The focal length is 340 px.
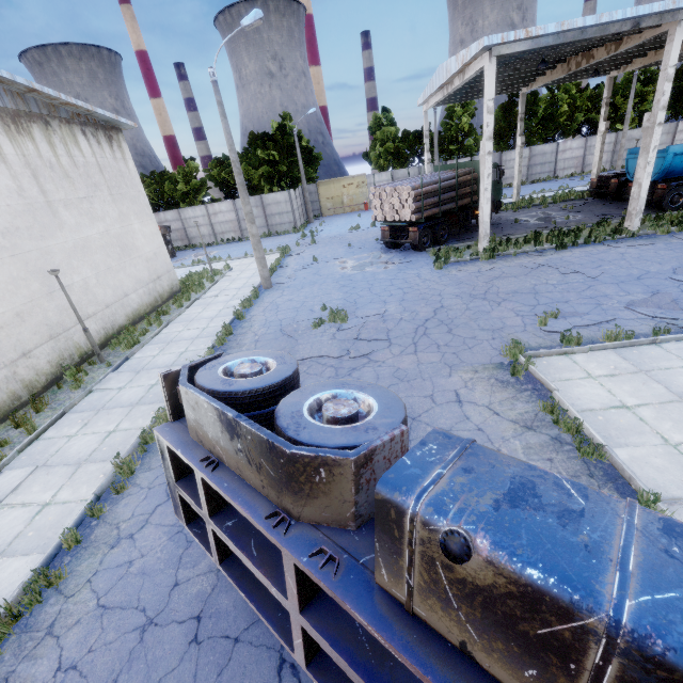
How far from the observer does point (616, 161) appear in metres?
38.1

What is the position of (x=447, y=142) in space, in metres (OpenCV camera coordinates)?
(12.39, -23.22, 39.84)

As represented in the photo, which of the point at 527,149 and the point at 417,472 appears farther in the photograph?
the point at 527,149

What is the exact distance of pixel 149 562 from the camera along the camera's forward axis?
16.6 ft

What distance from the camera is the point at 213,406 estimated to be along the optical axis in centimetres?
334

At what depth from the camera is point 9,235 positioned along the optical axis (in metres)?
10.2

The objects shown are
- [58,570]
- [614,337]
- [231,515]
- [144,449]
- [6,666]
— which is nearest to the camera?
[231,515]

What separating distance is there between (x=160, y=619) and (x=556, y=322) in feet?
34.8

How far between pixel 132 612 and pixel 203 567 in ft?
3.03

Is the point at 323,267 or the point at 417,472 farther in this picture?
the point at 323,267

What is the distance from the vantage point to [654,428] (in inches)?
230

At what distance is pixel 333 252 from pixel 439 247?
6.94 metres

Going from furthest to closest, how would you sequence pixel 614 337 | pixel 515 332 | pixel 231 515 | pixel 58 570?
pixel 515 332 > pixel 614 337 > pixel 58 570 > pixel 231 515

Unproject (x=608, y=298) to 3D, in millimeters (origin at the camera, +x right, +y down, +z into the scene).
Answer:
(8171, -1321, 10438)

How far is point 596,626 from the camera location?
4.41ft

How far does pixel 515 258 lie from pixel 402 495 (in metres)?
16.0

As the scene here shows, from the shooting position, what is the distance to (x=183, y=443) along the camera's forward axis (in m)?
3.94

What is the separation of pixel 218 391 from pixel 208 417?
340mm

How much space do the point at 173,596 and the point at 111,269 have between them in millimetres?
13596

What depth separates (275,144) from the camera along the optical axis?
1389 inches

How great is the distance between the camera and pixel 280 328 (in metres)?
12.3

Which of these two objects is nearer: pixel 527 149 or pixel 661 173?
pixel 661 173

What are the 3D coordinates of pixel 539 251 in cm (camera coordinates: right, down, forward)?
(907, -413, 1565)
